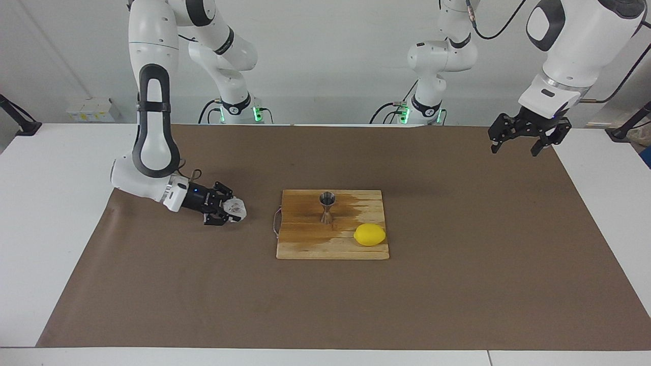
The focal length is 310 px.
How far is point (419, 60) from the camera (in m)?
1.123
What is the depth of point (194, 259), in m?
0.906
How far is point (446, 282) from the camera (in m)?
0.878
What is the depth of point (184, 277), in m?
0.877
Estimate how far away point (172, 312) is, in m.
0.821
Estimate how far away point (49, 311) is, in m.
0.816
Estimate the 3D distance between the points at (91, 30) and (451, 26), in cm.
168.4
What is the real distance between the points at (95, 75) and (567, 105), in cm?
215.6
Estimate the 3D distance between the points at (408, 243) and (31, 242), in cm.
112.3
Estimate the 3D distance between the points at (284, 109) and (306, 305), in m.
1.432
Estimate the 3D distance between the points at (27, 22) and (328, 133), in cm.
158.4
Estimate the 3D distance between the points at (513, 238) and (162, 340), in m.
1.031
